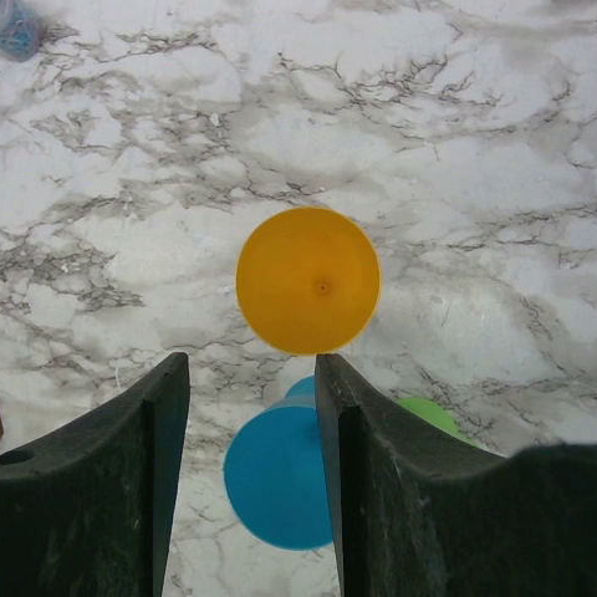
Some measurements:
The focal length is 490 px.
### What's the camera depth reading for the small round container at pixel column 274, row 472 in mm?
~274 mm

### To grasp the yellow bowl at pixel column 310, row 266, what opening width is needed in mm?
~80 mm

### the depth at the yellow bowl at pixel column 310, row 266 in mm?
~277 mm

